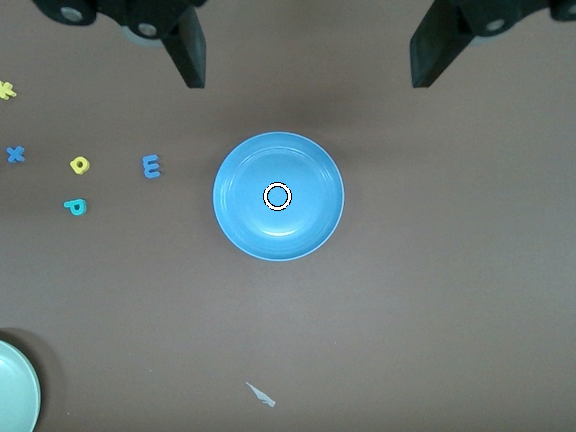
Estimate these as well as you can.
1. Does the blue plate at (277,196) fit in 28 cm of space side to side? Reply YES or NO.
YES
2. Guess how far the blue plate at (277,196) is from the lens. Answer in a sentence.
Its depth is about 55.0 cm.
